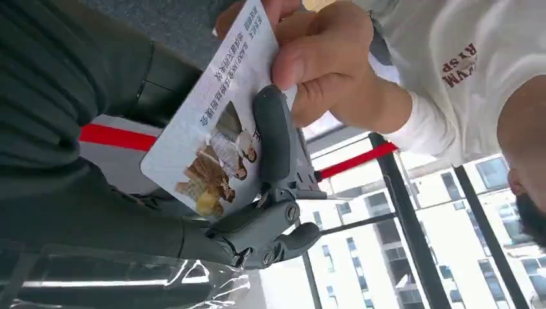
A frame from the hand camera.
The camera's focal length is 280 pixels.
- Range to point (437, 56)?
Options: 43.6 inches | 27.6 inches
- 27.6 inches
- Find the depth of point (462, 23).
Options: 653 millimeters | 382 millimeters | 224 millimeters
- 653 millimeters
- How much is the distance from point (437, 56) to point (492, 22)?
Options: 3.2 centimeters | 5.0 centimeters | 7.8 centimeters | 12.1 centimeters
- 12.1 centimeters
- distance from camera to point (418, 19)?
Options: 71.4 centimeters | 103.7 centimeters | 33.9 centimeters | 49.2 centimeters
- 71.4 centimeters
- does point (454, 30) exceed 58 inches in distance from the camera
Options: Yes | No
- No
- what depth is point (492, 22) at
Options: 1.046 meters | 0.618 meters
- 0.618 meters
